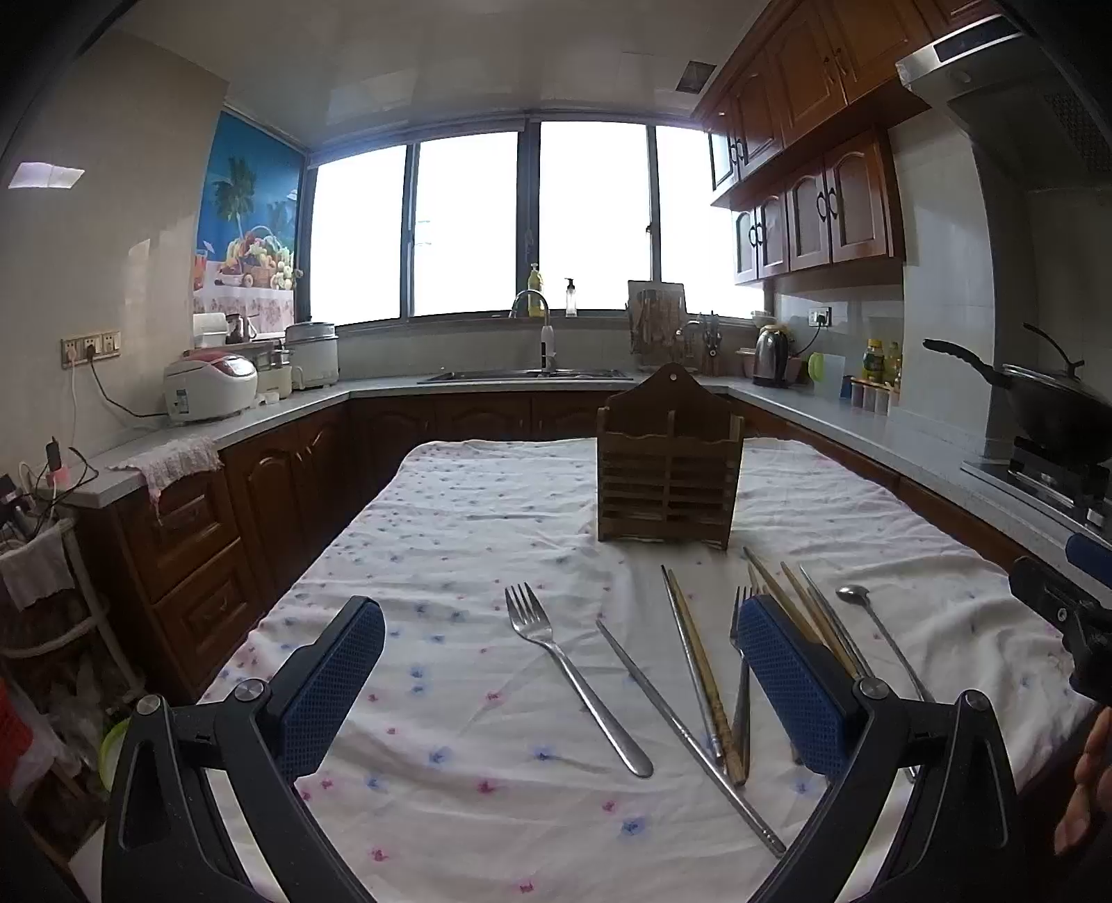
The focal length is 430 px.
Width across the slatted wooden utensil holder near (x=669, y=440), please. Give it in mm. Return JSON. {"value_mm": 143}
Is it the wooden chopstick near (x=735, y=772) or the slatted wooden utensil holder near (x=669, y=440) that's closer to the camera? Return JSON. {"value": "wooden chopstick"}
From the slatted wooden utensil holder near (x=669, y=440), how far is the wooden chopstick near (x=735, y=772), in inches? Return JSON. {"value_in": 11.8}
